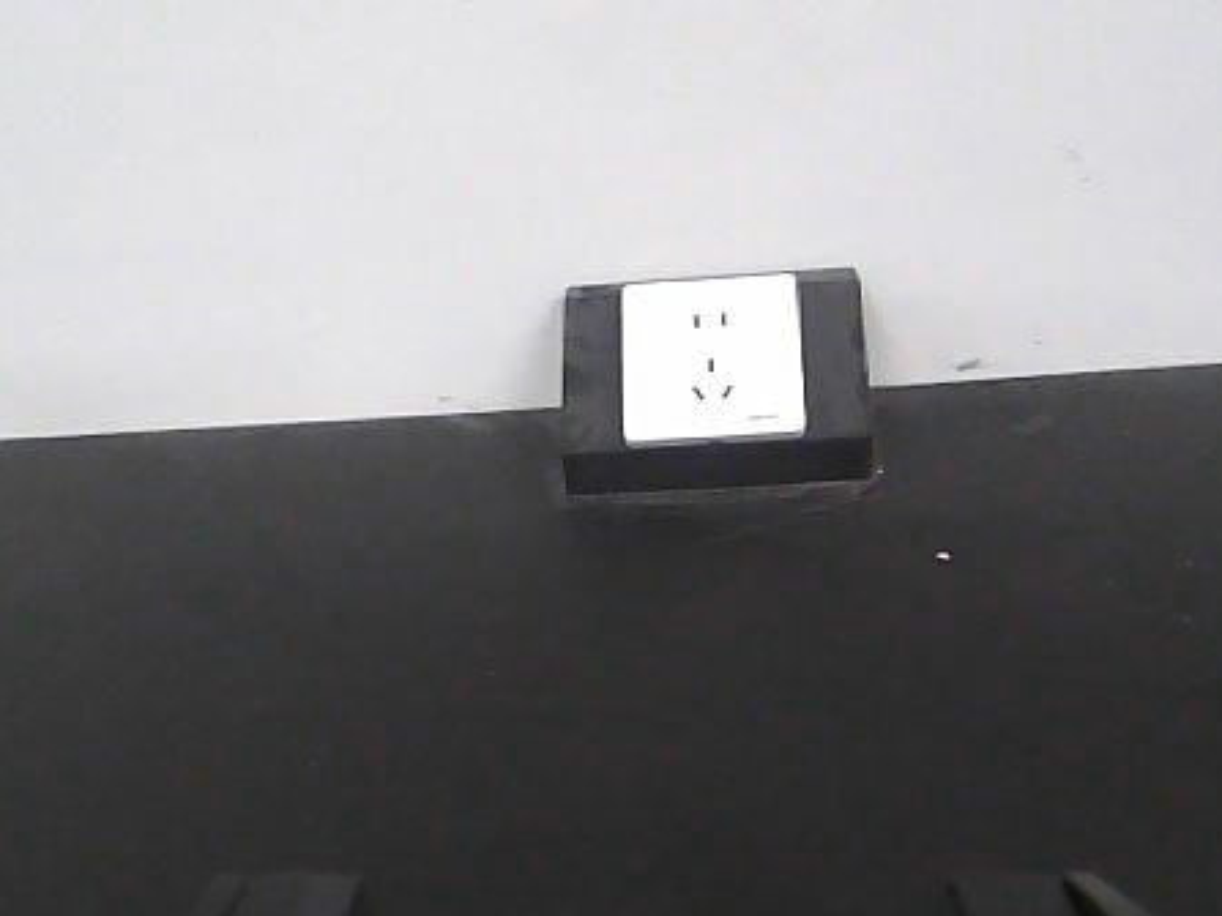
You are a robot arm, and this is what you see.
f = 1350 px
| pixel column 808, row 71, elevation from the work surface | 16.2 cm |
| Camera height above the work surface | 35.7 cm |
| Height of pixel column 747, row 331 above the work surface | 5.7 cm |
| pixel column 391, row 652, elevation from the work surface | 0.0 cm |
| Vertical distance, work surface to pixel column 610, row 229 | 9.6 cm |
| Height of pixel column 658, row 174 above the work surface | 12.1 cm |
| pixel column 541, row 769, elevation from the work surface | 0.0 cm |
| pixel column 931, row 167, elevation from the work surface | 11.3 cm |
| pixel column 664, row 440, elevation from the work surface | 2.6 cm |
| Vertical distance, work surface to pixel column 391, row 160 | 13.7 cm |
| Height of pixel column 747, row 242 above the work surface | 8.4 cm |
